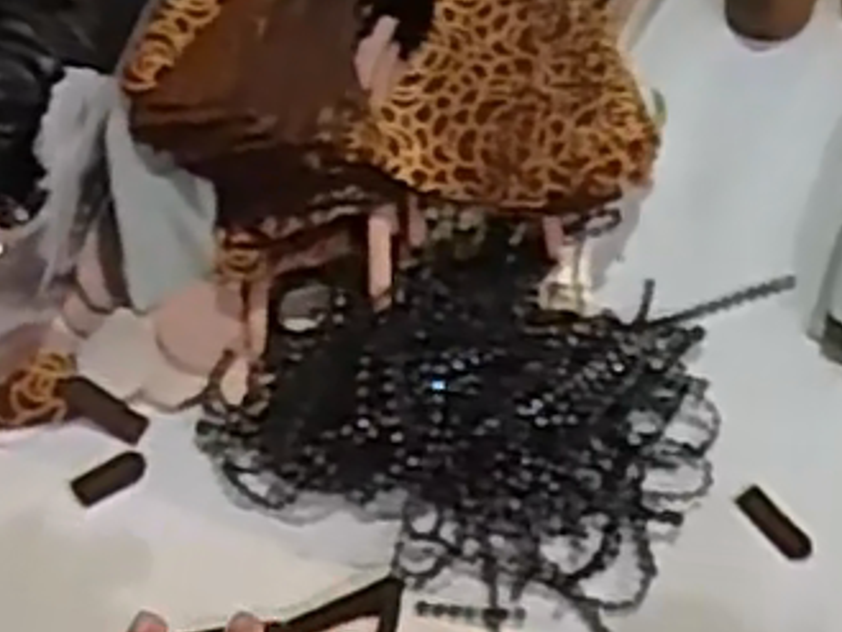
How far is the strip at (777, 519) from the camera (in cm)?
52.3
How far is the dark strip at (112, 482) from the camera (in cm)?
54.1
